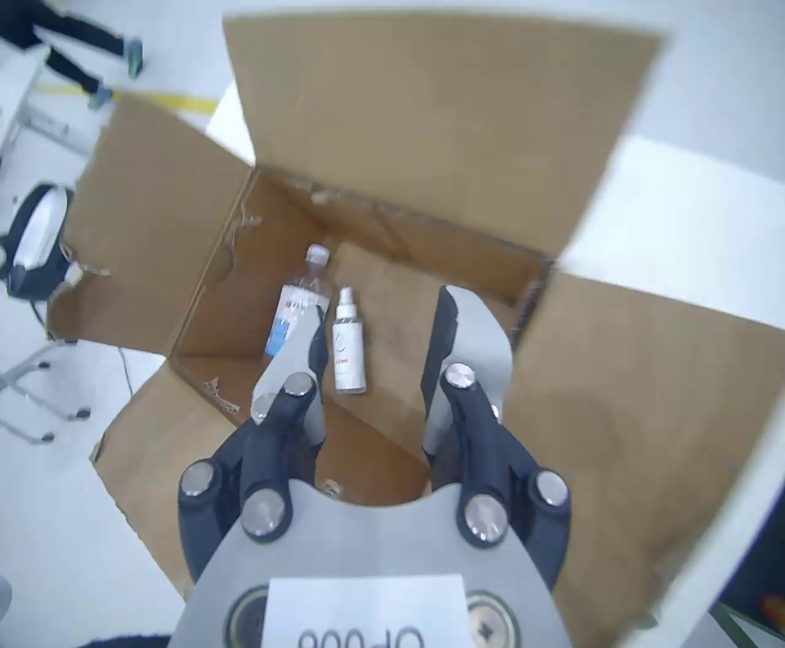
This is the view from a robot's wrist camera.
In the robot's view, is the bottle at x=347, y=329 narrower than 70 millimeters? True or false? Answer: true
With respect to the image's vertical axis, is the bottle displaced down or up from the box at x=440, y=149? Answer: down
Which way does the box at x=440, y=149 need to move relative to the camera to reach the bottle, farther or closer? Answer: farther
